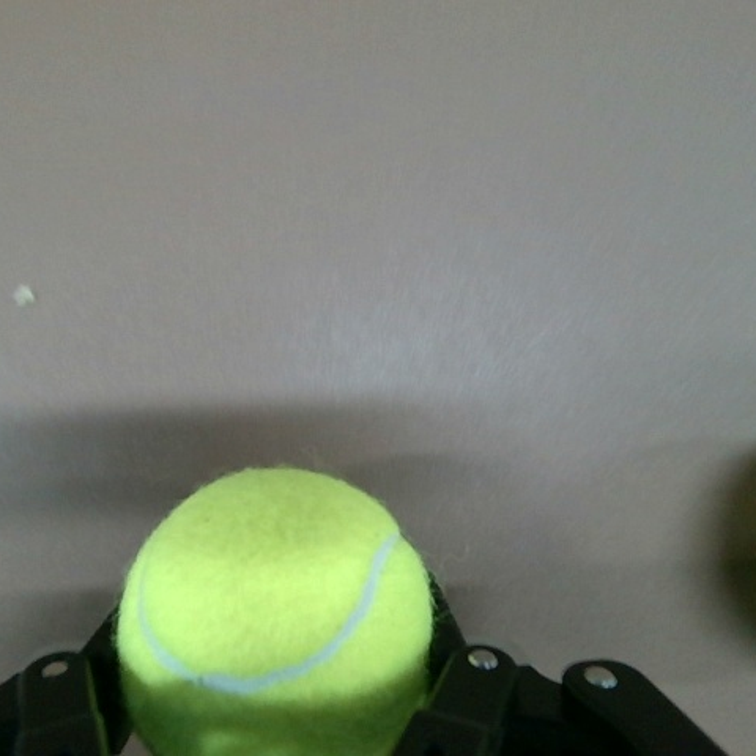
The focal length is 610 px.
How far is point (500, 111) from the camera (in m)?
0.18
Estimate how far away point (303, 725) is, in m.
0.10
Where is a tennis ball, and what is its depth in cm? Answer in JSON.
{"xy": [276, 621], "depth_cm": 10.6}
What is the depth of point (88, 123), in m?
0.18
